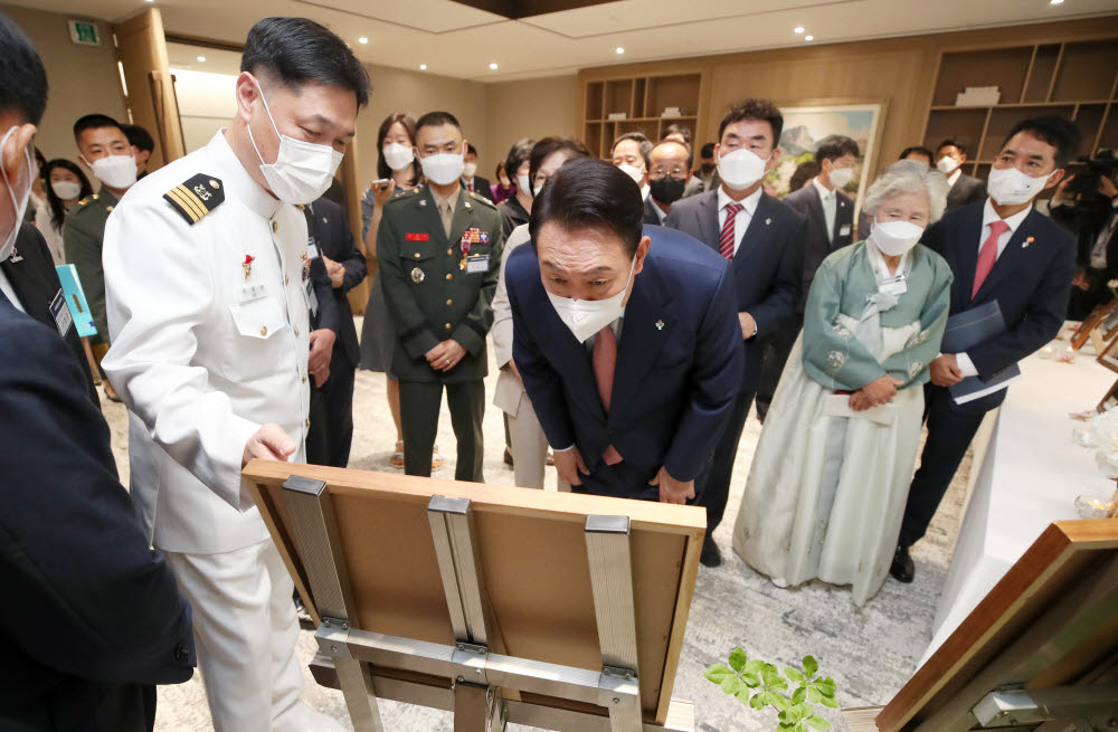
Is the person holding black folder's width bigger than 4 feet? Reply YES or NO.
NO

Let me know the depth of the person holding black folder. In feet, please. Number only.
7.3

What would you say the width of the elderly woman in hanbok at (x=851, y=399) is? In feet, please. Number only.
1.7

Distance of the elderly woman in hanbok at (x=851, y=399) from the lens? In feet, please. Number only.
7.2

